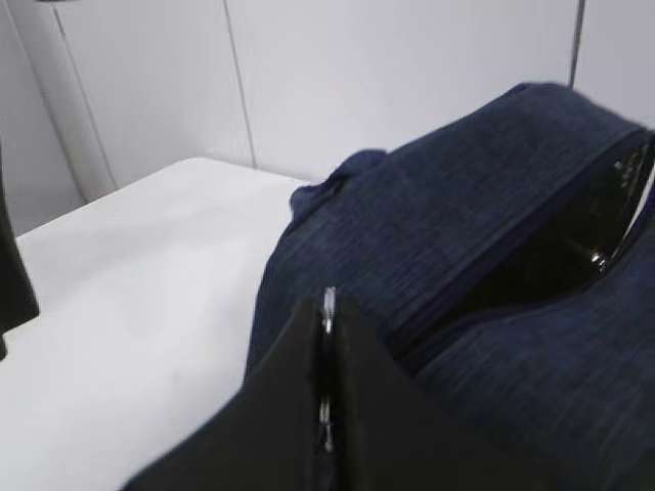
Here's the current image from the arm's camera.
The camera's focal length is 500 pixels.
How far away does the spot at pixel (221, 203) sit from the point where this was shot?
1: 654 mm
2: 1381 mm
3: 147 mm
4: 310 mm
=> 1
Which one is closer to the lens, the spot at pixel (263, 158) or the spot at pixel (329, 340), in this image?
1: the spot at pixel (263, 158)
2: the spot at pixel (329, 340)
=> 2
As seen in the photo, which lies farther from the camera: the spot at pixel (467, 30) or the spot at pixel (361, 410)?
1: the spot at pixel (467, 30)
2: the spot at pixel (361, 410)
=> 1
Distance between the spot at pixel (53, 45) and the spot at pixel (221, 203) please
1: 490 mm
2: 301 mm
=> 1
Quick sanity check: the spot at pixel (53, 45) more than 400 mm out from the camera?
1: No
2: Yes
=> 2
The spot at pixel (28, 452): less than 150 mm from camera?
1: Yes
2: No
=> 2
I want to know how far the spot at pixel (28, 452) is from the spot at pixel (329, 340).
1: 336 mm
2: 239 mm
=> 1
